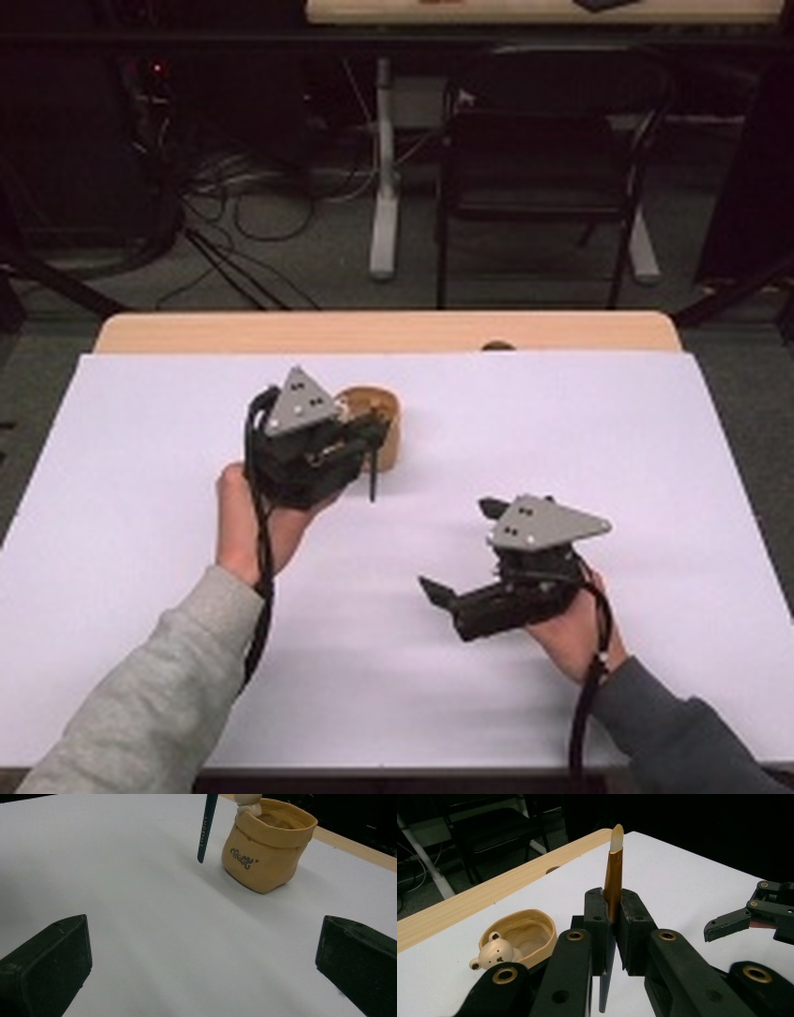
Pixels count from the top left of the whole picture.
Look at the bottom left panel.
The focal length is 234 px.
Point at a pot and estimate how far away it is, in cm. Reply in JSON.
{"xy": [267, 850], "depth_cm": 22.4}
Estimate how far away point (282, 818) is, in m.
0.258
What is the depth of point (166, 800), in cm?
44.7
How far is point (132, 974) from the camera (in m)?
0.181
